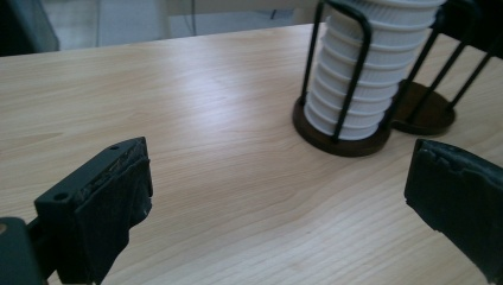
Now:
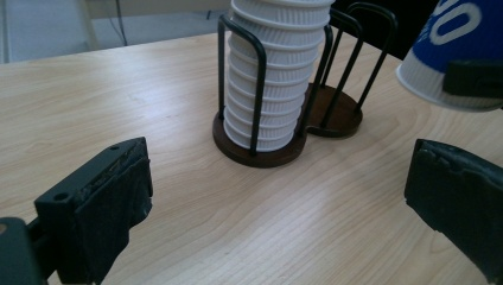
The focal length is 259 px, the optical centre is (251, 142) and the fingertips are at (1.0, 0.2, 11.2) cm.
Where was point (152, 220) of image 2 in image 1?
[234, 191]
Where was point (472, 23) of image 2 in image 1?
out of view
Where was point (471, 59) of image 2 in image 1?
out of view
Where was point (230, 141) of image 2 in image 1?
[311, 127]
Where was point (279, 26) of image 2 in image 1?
[391, 3]
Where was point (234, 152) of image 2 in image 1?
[315, 137]
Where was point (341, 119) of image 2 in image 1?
[430, 117]
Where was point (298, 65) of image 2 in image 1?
[402, 48]
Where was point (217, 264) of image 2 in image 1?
[298, 241]
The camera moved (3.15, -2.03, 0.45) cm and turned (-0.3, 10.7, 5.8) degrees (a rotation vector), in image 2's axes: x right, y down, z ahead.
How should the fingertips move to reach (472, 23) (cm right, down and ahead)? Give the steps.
In image 1: out of view, so can't triangulate
Depth ≈ 16.4 cm
Right of the camera ≈ 14.2 cm
Down from the camera ≈ -7.7 cm
From the fingertips = (right, down, depth) - fingertips = (14.2, -7.7, 16.4) - (1.0, 0.2, 11.2) = (13.2, -7.9, 5.2) cm
Is that point where the fingertips would close? no
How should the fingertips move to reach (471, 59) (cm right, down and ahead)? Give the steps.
In image 1: out of view, so can't triangulate
Depth ≈ 17.1 cm
Right of the camera ≈ 14.7 cm
Down from the camera ≈ -5.5 cm
From the fingertips = (right, down, depth) - fingertips = (14.7, -5.5, 17.1) - (1.0, 0.2, 11.2) = (13.7, -5.7, 5.9) cm
Is that point where the fingertips would close? no
